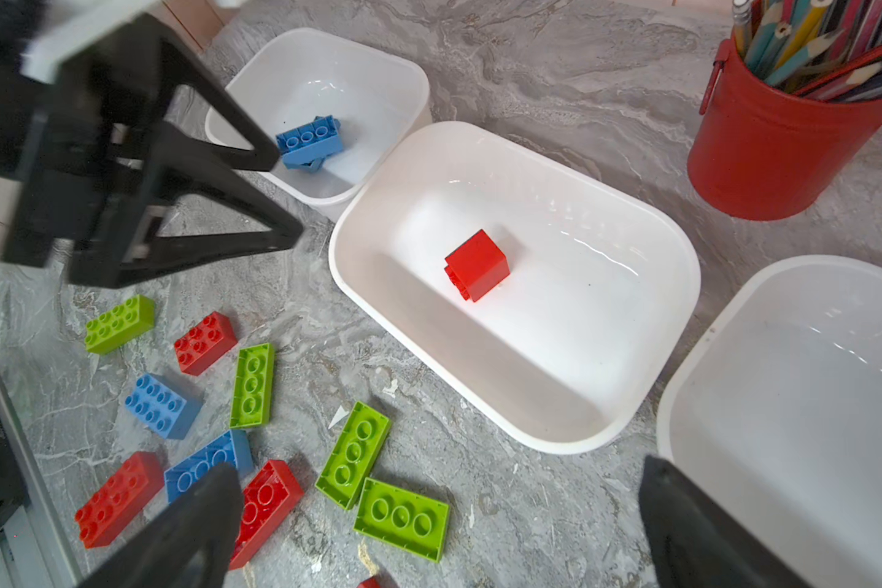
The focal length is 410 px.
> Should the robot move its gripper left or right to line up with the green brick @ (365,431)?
left
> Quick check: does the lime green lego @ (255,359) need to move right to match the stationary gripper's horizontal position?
yes
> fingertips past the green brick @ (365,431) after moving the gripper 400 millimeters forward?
yes
